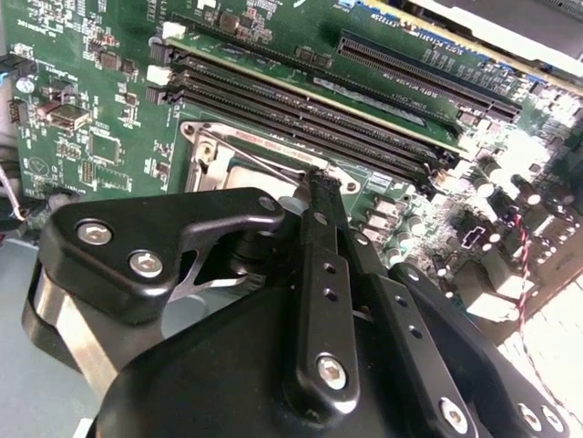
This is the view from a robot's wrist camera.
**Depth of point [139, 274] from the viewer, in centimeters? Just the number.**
6.9

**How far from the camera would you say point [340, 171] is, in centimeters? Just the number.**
19.8

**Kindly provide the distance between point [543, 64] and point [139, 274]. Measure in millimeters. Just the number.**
118

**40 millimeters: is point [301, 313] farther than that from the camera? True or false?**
True.

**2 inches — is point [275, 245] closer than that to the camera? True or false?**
False.

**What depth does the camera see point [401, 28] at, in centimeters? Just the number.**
15.7

